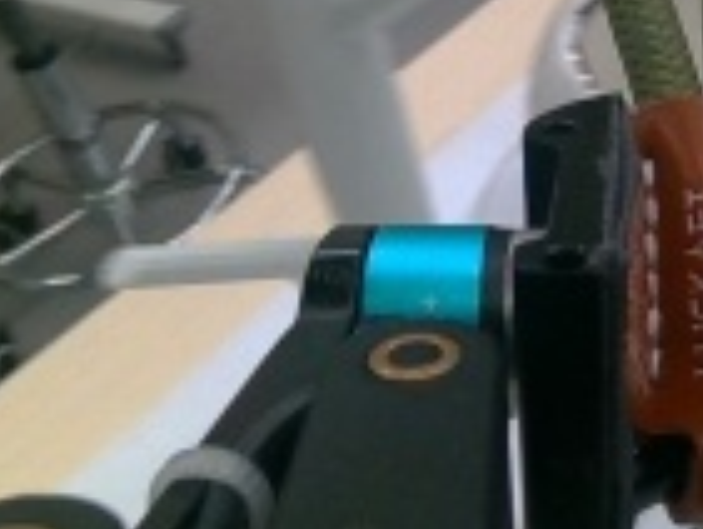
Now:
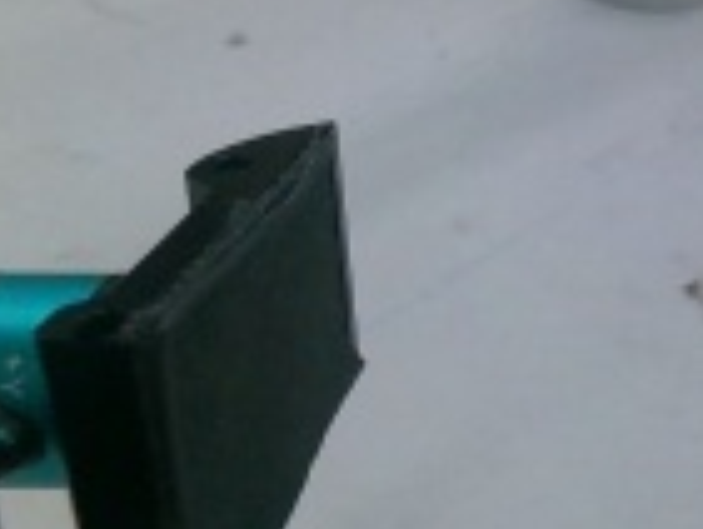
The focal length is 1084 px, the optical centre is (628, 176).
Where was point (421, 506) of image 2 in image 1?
out of view
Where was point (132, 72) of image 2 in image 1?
out of view
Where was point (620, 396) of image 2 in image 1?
out of view
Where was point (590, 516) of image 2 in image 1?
out of view
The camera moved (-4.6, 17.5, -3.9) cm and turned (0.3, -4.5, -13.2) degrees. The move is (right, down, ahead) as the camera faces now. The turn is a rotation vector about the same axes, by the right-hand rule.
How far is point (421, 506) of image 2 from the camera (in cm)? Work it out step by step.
Match in image 1: out of view, so can't triangulate
Depth ≈ 19.6 cm
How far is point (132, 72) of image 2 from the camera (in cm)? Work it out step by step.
Match in image 1: out of view, so can't triangulate
Depth ≈ 29.0 cm
